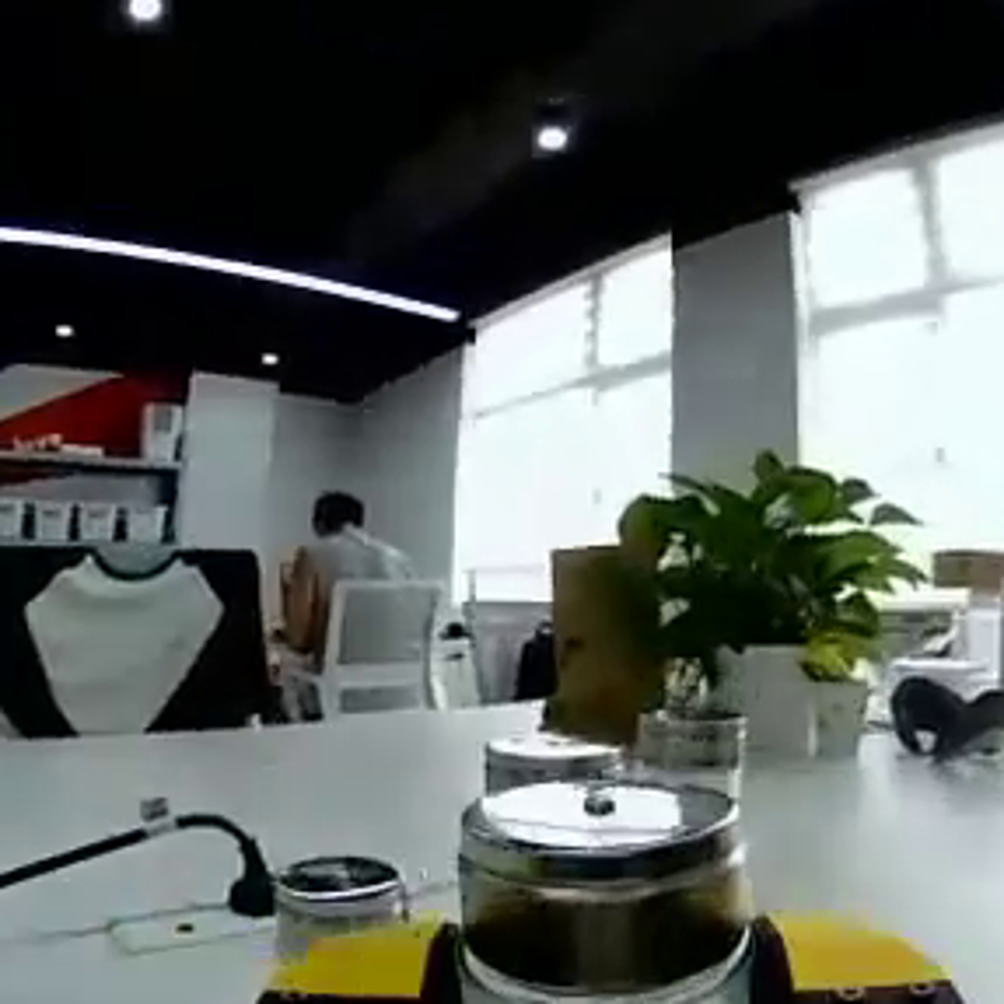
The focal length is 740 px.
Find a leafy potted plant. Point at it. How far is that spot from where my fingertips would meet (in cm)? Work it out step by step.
Where the fingertips would meet: at (598, 883), depth ≈ 12.4 cm
Leafy potted plant: at (771, 575), depth ≈ 85.3 cm
Forward = object depth - fingertip depth = 85.3 - 12.4 = 72.9 cm
Right of the fingertips ≈ 18.9 cm
Down from the fingertips ≈ -7.9 cm
Total distance = sqrt(forward^2 + right^2 + down^2) = sqrt(72.9^2 + 18.9^2 + (-7.9)^2) = 75.7 cm
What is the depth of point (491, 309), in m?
4.013
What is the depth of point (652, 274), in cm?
327.7
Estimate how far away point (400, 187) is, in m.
3.025
